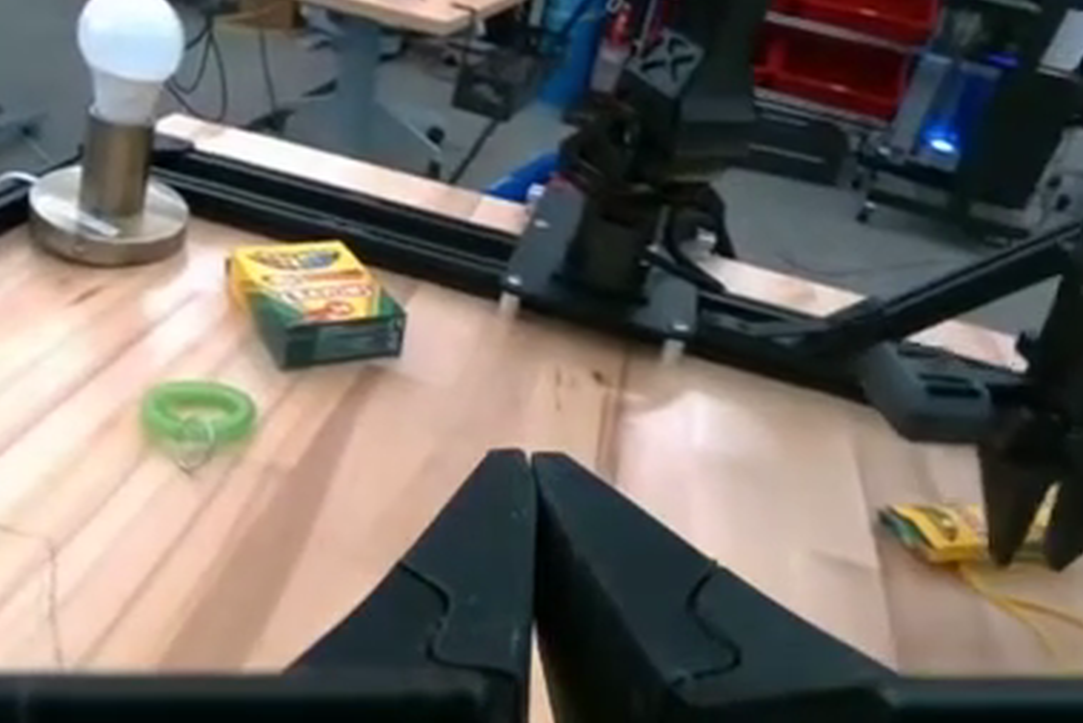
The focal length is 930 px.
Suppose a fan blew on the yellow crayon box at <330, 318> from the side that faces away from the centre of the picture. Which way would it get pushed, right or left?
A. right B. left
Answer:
A
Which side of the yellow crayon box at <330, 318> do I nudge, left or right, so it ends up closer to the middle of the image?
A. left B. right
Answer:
A
